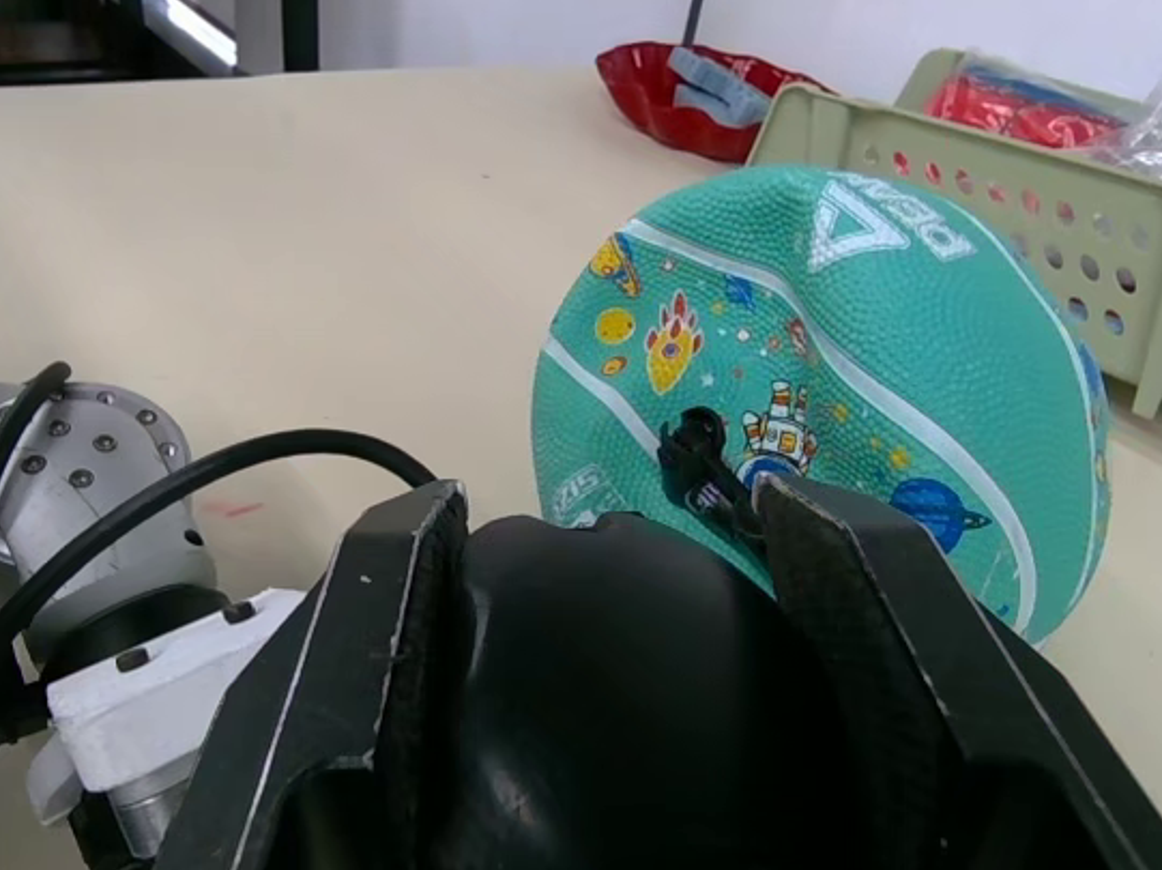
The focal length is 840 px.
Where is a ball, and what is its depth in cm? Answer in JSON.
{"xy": [851, 394], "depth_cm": 21.4}
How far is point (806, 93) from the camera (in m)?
0.498
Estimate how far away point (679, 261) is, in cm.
26.5
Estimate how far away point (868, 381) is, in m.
0.211
